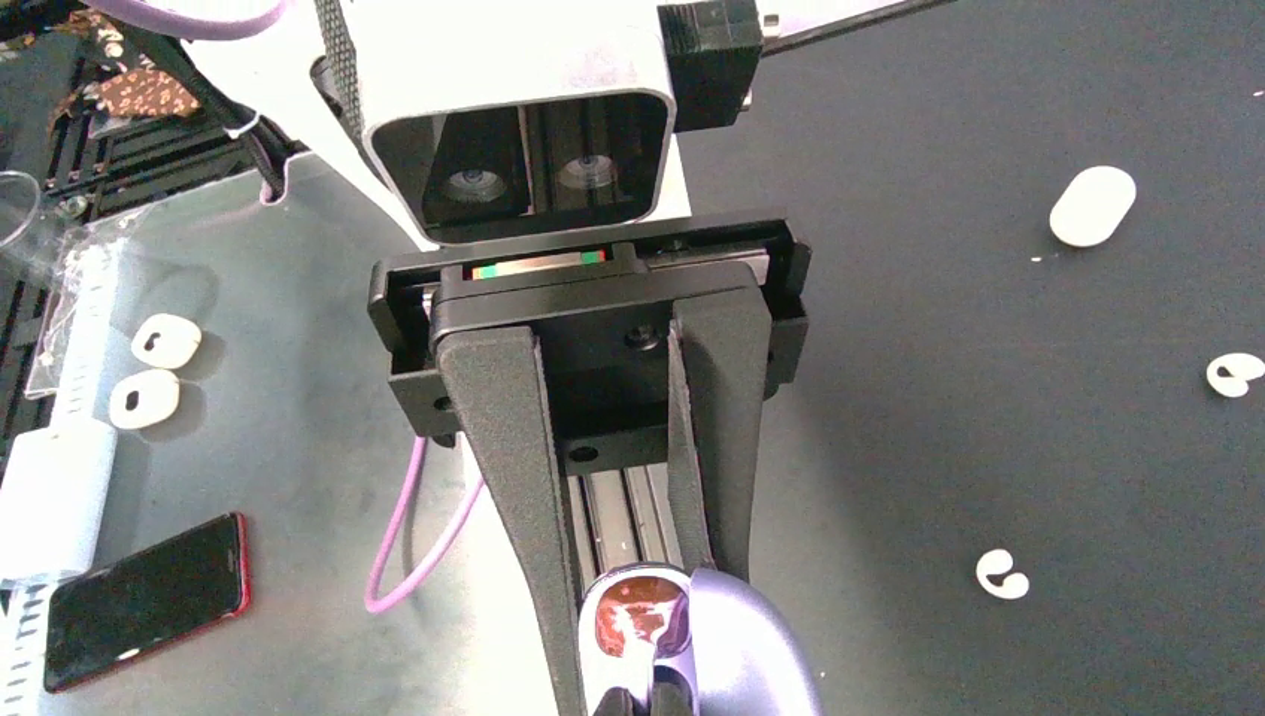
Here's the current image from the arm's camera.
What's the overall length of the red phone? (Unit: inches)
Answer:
6.2in
